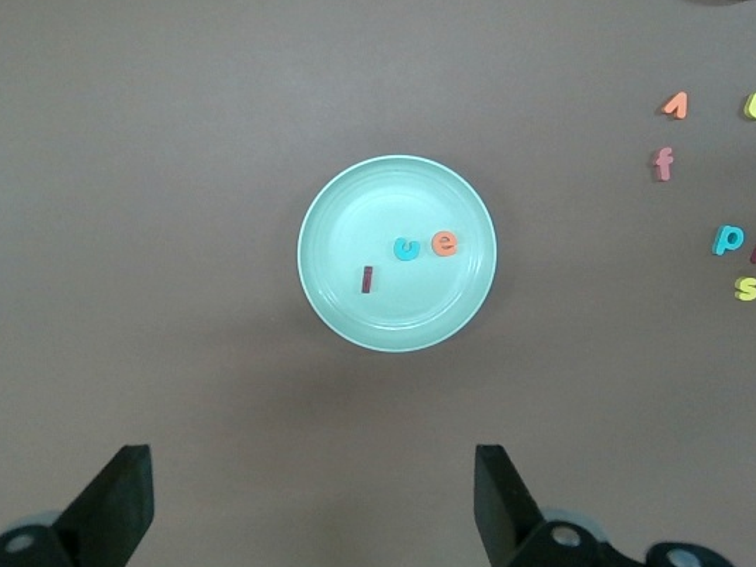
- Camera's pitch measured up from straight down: 11 deg
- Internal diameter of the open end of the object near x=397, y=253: 18.6 cm
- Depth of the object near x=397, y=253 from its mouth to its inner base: 2.1 cm
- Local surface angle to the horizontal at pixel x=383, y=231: 1 deg
